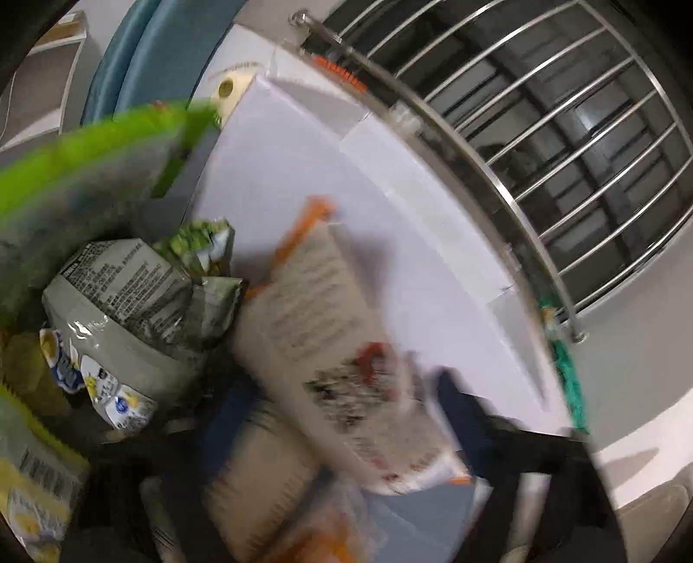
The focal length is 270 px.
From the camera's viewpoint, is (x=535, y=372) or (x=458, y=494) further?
(x=458, y=494)

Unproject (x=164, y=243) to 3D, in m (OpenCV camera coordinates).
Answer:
(-0.087, -0.027, 0.108)

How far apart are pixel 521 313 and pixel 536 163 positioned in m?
0.586

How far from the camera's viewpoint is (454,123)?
588mm

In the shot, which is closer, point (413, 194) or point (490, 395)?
point (490, 395)

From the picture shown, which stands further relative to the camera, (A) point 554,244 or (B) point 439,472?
(A) point 554,244

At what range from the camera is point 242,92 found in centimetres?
21.4

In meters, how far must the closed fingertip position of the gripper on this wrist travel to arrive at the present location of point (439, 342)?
0.053

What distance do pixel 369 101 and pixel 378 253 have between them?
1.641 ft

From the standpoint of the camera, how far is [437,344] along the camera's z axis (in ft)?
0.444

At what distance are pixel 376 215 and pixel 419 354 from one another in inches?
3.16

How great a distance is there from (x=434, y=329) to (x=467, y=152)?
2.219ft

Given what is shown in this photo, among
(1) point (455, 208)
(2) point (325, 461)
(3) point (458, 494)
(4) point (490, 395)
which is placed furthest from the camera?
(1) point (455, 208)

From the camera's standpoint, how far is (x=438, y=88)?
541 mm

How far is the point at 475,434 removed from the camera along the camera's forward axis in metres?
0.076

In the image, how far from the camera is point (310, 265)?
92 millimetres

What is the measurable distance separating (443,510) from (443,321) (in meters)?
0.207

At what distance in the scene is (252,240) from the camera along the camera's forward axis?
0.479 ft

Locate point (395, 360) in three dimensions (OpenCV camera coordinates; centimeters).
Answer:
(2.0, 2.2, 9.5)

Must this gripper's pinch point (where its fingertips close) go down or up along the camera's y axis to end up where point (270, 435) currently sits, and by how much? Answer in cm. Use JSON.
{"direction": "down", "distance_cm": 2.1}

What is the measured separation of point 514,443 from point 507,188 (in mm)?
763

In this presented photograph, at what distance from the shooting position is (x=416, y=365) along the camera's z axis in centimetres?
15.0

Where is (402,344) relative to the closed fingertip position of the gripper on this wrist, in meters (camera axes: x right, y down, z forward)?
(0.033, -0.011, 0.016)

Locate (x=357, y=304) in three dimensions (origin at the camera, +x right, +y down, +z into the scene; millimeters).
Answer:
(5, 2, 89)

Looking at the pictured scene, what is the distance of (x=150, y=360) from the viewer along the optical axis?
73mm

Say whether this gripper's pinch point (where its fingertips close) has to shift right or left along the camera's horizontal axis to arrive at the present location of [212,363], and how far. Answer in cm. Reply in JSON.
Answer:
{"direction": "left", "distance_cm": 5.3}

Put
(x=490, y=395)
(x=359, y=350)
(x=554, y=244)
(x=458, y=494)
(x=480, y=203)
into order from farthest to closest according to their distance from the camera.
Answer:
1. (x=480, y=203)
2. (x=554, y=244)
3. (x=458, y=494)
4. (x=490, y=395)
5. (x=359, y=350)
